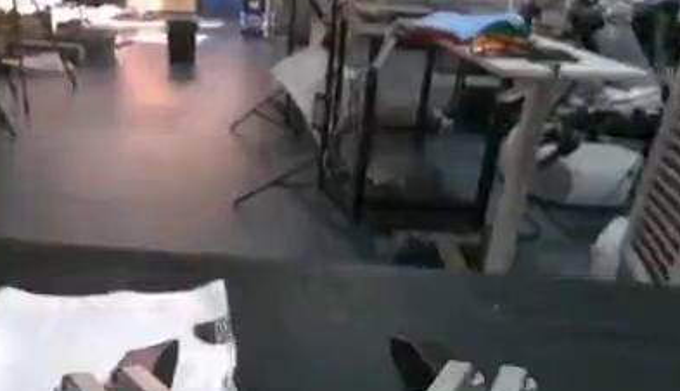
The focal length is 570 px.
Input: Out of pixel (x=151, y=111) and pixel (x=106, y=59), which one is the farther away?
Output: pixel (x=106, y=59)
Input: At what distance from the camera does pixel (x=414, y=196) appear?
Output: 2.78 m
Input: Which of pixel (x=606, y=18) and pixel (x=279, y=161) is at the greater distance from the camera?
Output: pixel (x=279, y=161)
